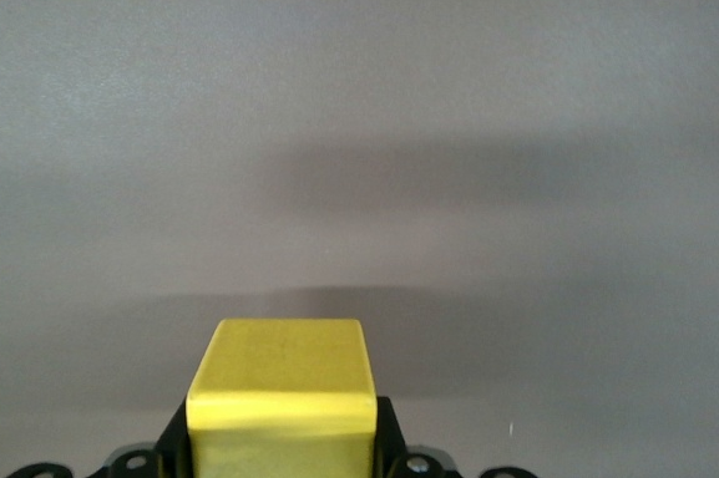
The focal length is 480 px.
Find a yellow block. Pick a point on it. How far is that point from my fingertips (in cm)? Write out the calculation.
Where the fingertips would meet: at (291, 422), depth ≈ 16.4 cm
Yellow block: at (283, 391), depth ≈ 12.5 cm
Forward = object depth - fingertip depth = 12.5 - 16.4 = -3.9 cm
Right of the fingertips ≈ 0.0 cm
Down from the fingertips ≈ -2.2 cm
Straight-line distance = sqrt(forward^2 + right^2 + down^2) = sqrt((-3.9)^2 + 0.0^2 + (-2.2)^2) = 4.5 cm
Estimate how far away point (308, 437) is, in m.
0.12
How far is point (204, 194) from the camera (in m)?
0.21
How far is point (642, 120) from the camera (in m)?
0.20
